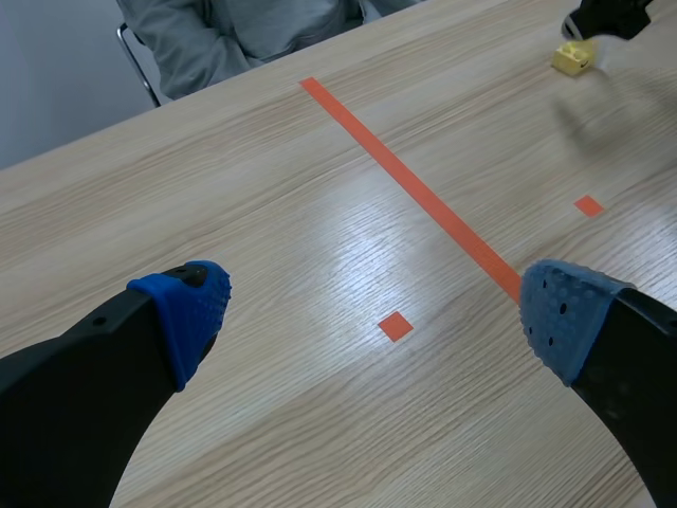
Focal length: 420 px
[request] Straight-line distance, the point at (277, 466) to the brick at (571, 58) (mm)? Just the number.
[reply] 517
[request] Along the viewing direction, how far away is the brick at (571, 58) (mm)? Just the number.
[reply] 470
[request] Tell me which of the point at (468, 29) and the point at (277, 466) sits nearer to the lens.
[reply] point at (277, 466)
